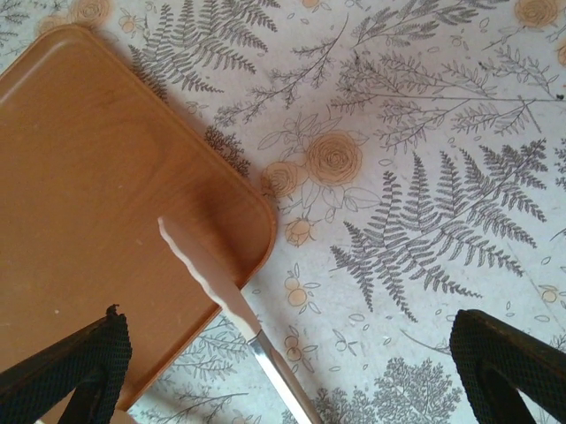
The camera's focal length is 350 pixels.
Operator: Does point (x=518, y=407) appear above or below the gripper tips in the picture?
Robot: Below.
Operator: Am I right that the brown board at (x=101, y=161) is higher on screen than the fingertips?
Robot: Yes.
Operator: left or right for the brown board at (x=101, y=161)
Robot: Left.
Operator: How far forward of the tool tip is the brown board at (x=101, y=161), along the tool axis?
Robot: Roughly 0.184 m.
